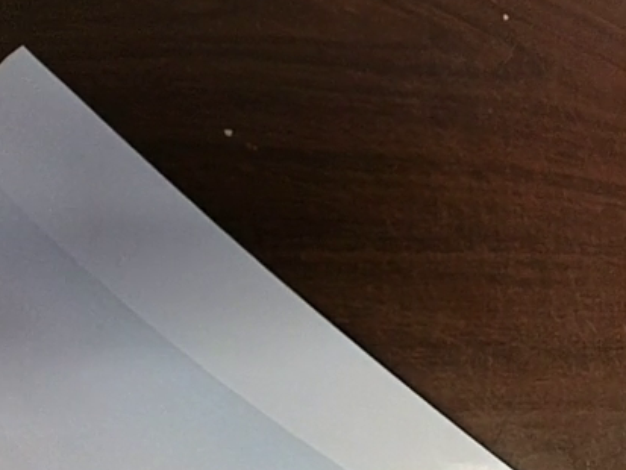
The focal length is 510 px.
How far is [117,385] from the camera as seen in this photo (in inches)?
5.85

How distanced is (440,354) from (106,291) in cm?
12.3

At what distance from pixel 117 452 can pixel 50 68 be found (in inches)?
5.02

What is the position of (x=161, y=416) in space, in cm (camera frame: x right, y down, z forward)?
(-4.9, 5.7, 15.2)

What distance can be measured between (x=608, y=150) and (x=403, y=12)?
0.129m

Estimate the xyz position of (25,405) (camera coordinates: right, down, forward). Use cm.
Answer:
(-9.2, 5.2, 13.8)

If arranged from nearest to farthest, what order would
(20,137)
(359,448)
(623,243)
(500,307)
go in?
(20,137)
(359,448)
(500,307)
(623,243)

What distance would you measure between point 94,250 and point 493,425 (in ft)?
0.551

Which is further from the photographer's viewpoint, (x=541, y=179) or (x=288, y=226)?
(x=541, y=179)

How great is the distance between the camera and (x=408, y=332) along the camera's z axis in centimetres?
18.5

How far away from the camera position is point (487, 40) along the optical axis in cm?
21.1

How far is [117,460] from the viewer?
0.146 m

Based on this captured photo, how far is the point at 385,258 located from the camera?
18.5 cm

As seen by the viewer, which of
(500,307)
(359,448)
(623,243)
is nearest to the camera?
(359,448)

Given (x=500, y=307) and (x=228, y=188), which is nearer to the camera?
(x=228, y=188)

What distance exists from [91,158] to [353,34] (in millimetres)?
108

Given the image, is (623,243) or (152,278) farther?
(623,243)

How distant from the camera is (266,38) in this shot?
0.583 ft

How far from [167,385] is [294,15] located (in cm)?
13.9

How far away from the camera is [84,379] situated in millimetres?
146

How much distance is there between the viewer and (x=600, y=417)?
21.6cm

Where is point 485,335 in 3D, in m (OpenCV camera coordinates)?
(0.070, 0.041, 0.196)

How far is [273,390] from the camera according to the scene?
0.537 feet
